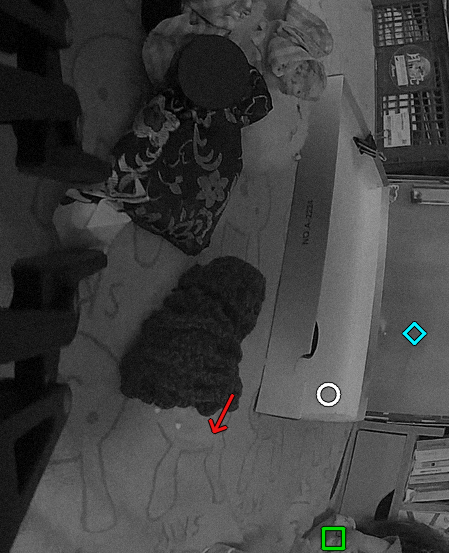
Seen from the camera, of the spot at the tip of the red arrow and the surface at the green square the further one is the surface at the green square.
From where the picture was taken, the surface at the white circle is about 17.9 in away.
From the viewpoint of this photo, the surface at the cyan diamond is 22.3 in away.
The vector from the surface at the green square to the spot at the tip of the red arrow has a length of 11.6 in.
